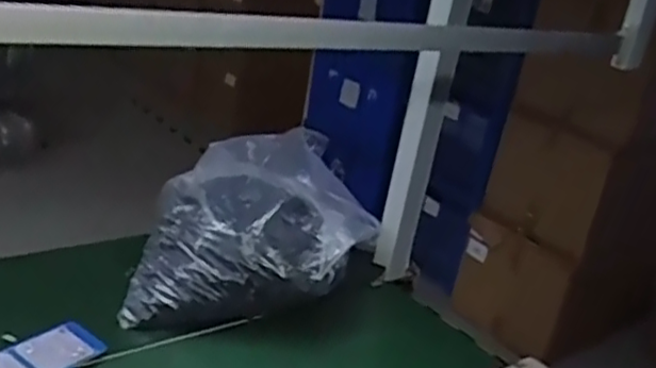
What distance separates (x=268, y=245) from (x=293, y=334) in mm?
173

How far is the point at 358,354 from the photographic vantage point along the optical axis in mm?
1114

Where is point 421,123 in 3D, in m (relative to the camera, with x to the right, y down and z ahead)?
(0.136, -0.088, 1.024)

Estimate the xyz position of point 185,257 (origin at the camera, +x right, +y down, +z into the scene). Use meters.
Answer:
(-0.191, 0.100, 0.941)

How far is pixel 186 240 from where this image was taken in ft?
3.119

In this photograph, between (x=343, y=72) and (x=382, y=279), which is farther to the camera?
(x=343, y=72)

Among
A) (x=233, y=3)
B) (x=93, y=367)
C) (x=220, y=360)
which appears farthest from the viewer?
(x=233, y=3)

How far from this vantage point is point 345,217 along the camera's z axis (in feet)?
3.470

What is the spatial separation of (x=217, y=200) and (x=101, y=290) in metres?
0.209

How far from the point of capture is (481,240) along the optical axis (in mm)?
2227

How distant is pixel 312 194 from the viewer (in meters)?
1.046

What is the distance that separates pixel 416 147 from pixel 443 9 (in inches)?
8.06

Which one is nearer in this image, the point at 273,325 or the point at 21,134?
the point at 273,325

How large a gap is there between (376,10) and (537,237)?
0.917 m

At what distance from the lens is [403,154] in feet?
3.591

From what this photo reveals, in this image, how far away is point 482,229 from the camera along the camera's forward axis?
7.094 feet

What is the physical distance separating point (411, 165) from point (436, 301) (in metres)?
1.339

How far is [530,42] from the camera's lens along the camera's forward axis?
2.235 feet

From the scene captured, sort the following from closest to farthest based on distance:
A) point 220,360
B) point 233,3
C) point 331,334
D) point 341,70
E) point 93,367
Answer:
point 93,367 < point 220,360 < point 331,334 < point 341,70 < point 233,3

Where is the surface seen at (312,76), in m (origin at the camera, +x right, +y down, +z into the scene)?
(-0.056, -0.390, 2.524)

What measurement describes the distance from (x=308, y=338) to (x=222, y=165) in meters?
0.304

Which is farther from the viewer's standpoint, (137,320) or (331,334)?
(331,334)

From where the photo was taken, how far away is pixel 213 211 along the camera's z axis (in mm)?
974
